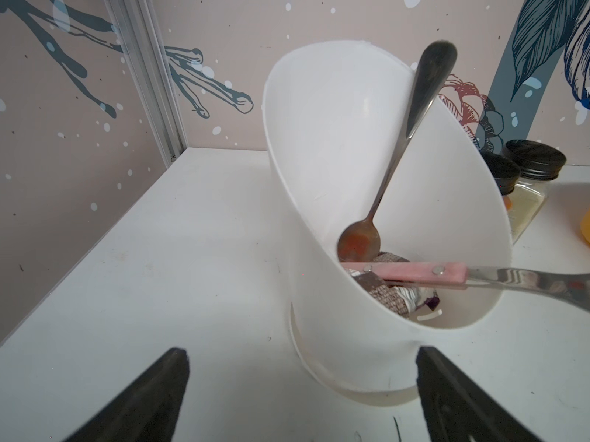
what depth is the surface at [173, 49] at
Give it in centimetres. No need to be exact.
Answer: Roughly 41 cm
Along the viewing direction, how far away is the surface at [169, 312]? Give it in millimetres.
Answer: Roughly 222 mm
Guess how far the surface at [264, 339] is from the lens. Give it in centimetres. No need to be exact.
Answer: Roughly 20 cm
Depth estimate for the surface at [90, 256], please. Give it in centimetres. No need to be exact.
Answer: Roughly 27 cm
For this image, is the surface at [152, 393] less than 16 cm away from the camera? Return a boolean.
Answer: True
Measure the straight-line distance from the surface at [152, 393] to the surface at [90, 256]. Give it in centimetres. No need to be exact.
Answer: Roughly 26 cm
